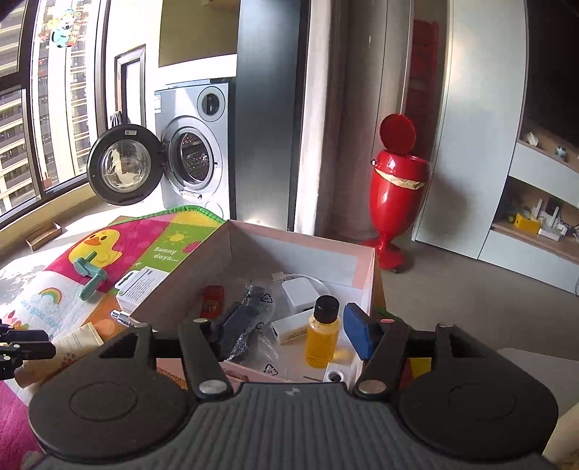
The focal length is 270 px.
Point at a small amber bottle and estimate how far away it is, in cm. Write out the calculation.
Pixel: (324, 324)
Opposite edges: (307, 329), (338, 333)
Size in the image = √((338 - 307)² + (333 - 329)²) = 31 px
Real size ≈ 2.8 cm
Distance from the camera = focal length × real size / size in the image = 270 × 2.8 / 31 = 24.4 cm
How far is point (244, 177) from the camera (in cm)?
132.4
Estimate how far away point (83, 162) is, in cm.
175.0
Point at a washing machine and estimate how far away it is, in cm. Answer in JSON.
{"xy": [187, 157], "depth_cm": 152.6}
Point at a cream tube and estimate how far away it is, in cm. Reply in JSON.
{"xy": [83, 340], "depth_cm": 22.4}
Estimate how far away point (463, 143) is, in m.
1.155
